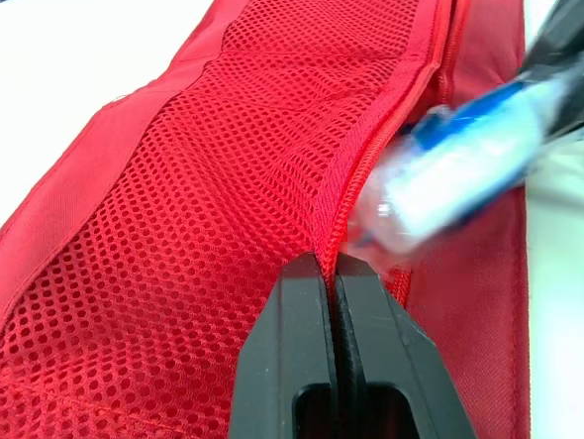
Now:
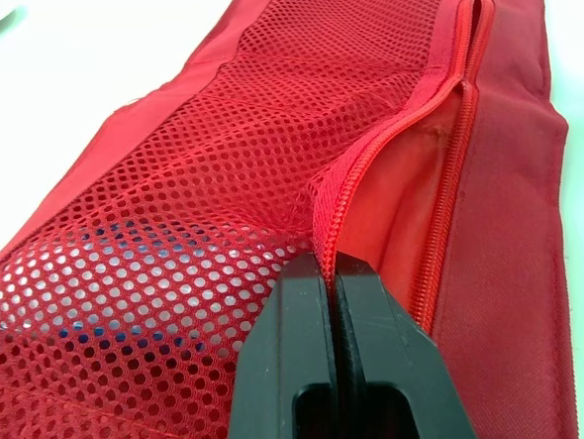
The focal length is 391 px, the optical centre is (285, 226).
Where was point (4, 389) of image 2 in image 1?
moved
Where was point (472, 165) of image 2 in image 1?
hidden
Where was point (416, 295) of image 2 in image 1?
hidden
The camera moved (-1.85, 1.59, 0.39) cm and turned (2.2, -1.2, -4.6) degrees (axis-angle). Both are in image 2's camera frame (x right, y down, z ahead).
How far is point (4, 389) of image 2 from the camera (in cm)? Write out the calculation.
Match in image 1: it moved, so can't triangulate
Depth ≈ 9.1 cm
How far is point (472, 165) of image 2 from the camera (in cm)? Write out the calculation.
Match in image 1: hidden, so can't triangulate
Depth ≈ 12.7 cm
